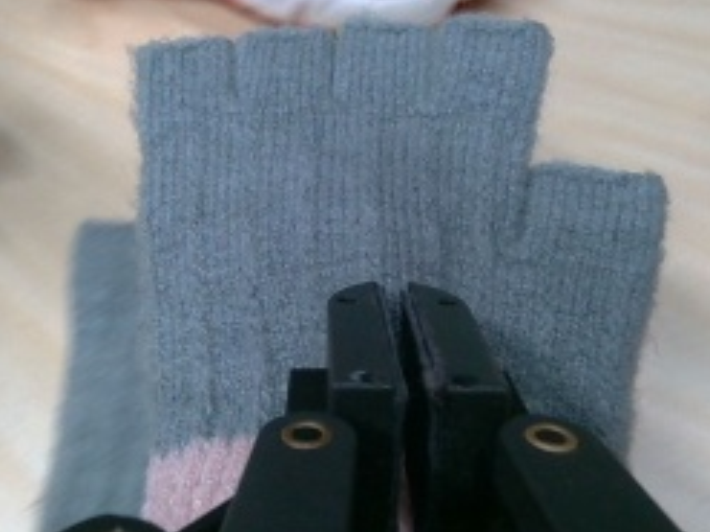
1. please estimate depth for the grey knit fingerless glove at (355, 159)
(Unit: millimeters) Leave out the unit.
127
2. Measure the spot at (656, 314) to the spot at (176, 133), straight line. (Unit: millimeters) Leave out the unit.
134
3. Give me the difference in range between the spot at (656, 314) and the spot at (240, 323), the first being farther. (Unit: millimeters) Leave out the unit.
60
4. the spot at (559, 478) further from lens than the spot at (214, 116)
no
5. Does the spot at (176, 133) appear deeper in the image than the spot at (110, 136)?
no
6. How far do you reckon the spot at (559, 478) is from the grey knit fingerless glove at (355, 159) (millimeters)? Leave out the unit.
80
